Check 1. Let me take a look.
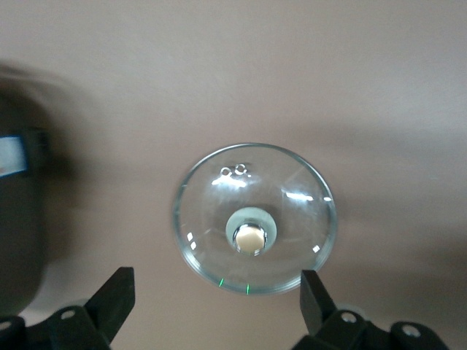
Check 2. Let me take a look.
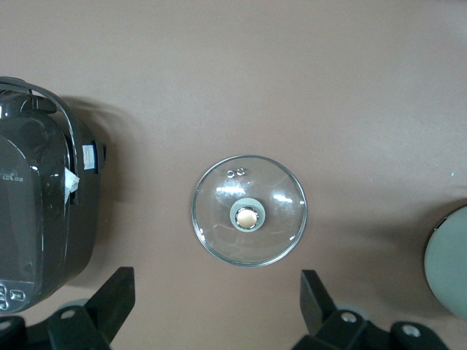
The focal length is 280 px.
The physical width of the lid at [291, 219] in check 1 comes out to 24.7 centimeters.
